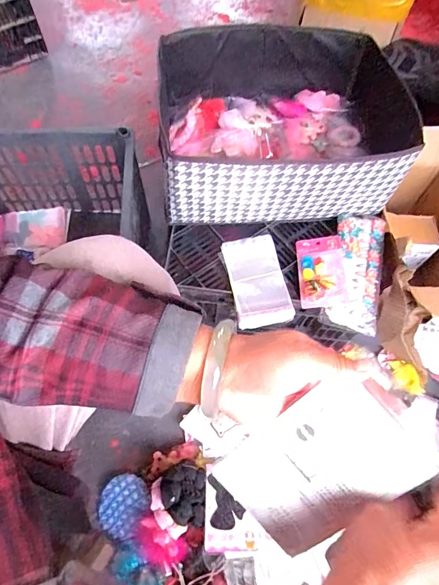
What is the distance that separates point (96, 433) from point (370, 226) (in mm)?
657

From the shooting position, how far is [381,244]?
70.7 cm

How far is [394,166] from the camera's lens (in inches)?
23.77

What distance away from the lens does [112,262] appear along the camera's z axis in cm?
36.0

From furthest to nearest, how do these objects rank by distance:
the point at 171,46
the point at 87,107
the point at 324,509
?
the point at 87,107
the point at 171,46
the point at 324,509

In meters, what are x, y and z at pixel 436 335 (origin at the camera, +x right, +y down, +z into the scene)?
(0.462, 0.092, 0.813)

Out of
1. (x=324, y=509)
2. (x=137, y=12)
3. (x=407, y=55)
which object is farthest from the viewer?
(x=137, y=12)

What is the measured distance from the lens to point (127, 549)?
640mm

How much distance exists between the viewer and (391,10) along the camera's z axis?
39.03 inches

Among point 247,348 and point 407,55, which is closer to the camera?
point 247,348

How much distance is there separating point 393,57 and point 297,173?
0.693m

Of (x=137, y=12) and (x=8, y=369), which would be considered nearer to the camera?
(x=8, y=369)

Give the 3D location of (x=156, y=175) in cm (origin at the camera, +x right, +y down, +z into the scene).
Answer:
(-18.1, -33.4, 109.1)

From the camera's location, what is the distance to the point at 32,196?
86.8 centimetres

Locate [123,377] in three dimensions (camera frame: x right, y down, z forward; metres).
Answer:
(-0.069, 0.061, 0.275)

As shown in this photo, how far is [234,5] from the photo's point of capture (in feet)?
4.632

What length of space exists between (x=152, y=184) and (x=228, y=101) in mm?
402

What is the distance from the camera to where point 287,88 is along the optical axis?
0.800 meters

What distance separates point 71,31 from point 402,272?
1393 mm

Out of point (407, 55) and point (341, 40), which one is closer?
point (341, 40)

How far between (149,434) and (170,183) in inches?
18.65

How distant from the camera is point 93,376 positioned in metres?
0.274

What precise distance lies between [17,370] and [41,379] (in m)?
0.018
